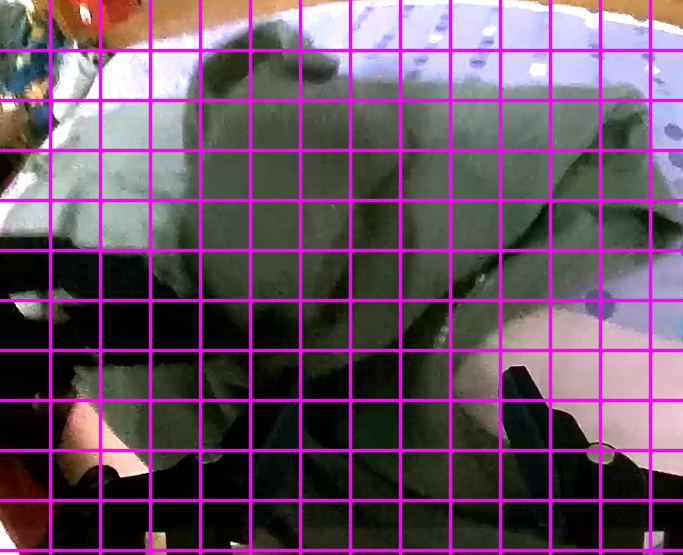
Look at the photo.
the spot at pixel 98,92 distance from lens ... 54.0 centimetres
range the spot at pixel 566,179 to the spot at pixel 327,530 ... 15.4 centimetres
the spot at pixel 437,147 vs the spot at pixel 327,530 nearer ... the spot at pixel 327,530
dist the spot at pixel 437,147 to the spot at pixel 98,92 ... 64.8 centimetres
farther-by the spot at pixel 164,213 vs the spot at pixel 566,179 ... 9.1 centimetres
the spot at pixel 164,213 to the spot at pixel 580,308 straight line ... 22.5 centimetres
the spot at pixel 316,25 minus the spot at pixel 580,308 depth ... 21.9 centimetres
